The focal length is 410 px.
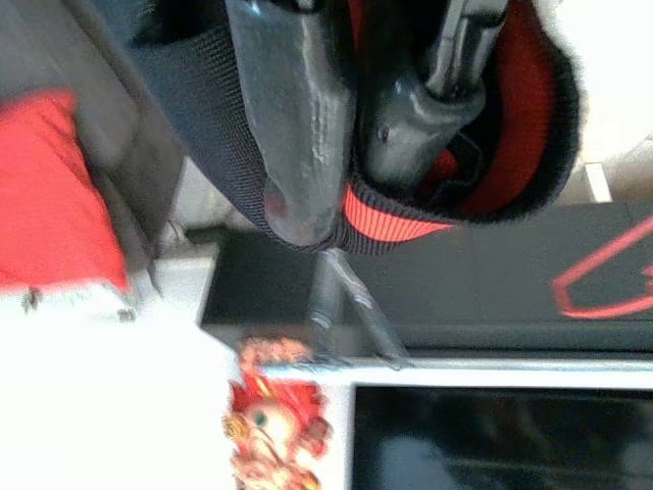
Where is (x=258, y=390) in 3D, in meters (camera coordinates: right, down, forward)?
(-0.189, 0.381, 1.107)

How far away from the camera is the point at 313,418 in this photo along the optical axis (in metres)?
1.085

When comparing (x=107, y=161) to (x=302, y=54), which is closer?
(x=302, y=54)

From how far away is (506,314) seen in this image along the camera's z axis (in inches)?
35.16

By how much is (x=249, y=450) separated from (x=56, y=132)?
85.5 cm

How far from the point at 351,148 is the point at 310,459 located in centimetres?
113.2

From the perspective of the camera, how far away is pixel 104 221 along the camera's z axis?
82.5cm

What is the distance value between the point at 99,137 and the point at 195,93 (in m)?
0.913

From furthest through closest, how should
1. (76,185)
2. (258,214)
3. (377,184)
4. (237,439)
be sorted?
(237,439) > (76,185) > (258,214) > (377,184)

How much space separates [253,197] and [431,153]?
0.045 m

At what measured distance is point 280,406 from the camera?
1078mm

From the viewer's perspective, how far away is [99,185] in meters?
0.852

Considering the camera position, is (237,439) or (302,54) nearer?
(302,54)

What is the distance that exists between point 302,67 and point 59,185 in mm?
841

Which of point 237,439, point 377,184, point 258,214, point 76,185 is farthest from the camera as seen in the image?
point 237,439

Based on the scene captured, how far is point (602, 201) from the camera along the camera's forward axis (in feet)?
3.307

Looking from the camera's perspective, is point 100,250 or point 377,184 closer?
point 377,184

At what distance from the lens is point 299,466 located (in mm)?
1035

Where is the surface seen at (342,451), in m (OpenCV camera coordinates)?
(0.038, 0.531, 1.071)

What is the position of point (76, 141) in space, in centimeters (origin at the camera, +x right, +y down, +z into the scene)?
(-48.5, -21.1, 77.8)

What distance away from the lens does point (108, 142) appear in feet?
2.861

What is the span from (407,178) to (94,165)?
3.060 feet

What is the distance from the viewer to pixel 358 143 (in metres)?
0.064
